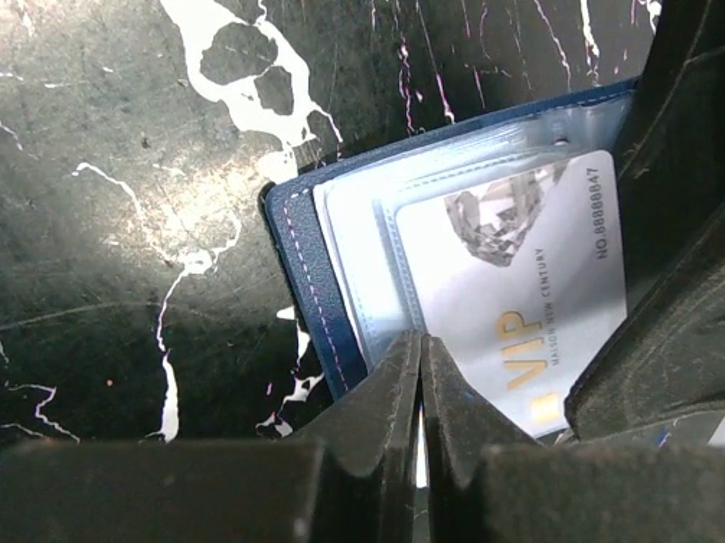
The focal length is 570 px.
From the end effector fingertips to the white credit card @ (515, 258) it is 34 millimetres.
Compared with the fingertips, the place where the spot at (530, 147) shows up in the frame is higher.
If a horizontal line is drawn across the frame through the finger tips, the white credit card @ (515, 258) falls above it.
